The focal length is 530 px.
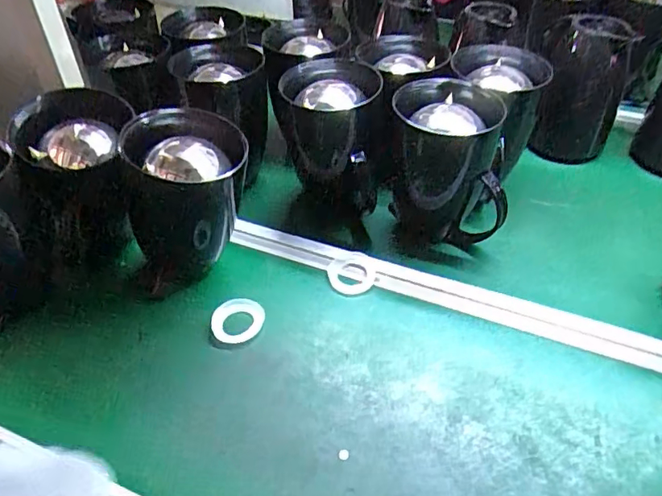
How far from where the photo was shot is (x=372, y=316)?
0.63m

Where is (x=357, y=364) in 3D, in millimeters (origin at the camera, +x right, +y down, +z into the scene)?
(28, 126, 575)

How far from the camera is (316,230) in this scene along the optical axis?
79.9 centimetres

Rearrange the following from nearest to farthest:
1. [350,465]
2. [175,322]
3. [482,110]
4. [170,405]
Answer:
[350,465] < [170,405] < [175,322] < [482,110]

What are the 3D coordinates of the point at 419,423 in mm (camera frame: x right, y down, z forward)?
(88, 174, 526)

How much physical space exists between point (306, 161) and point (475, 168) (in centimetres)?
22.4

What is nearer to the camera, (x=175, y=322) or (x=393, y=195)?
(x=175, y=322)

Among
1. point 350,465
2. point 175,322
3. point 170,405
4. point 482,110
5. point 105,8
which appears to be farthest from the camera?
point 105,8

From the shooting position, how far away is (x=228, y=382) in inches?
22.22

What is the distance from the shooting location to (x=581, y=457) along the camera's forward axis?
0.50m

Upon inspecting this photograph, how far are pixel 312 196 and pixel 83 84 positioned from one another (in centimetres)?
32.6

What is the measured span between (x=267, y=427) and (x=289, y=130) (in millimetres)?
363

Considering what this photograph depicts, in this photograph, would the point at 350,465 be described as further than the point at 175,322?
No

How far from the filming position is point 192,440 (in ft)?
1.71

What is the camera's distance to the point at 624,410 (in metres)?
0.54

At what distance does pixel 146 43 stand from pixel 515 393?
714 mm

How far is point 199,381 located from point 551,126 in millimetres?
687

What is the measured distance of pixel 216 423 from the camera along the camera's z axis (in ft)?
1.74

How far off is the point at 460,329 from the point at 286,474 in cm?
25.5

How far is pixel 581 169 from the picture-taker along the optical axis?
86.9 centimetres

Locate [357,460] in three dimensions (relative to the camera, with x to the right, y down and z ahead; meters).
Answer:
(0.025, 0.200, 0.499)

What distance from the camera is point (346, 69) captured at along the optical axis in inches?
28.22

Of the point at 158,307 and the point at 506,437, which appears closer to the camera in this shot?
the point at 506,437
